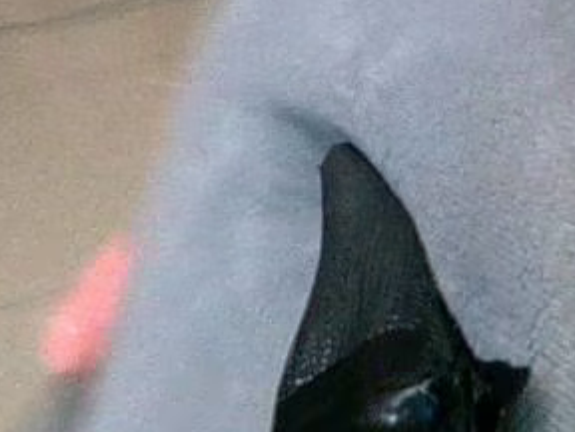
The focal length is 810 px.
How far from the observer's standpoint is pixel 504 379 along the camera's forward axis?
2.38 inches

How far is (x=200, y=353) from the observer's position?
4.80 inches

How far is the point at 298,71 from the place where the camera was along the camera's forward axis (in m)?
0.107

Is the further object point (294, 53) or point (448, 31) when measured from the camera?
point (294, 53)

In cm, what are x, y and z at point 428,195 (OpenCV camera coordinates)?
(1.2, -0.2, 6.9)

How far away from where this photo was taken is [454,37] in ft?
0.262

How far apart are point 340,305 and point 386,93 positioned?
0.086 feet

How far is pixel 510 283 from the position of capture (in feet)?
0.203

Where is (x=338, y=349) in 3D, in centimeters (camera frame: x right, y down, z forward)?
(0.4, 1.0, 6.3)

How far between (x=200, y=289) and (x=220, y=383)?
0.016 m

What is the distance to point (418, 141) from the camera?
0.239ft

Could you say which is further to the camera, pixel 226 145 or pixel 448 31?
pixel 226 145

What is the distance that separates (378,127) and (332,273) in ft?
0.061

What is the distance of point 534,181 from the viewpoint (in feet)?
0.210

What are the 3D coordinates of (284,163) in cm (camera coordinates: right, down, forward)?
(0.0, -0.7, 11.5)

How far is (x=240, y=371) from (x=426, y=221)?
0.173 ft

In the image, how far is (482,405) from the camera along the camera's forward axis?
6.0 centimetres

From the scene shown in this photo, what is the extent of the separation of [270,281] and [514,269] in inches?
2.19

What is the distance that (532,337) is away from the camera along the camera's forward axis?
0.198ft
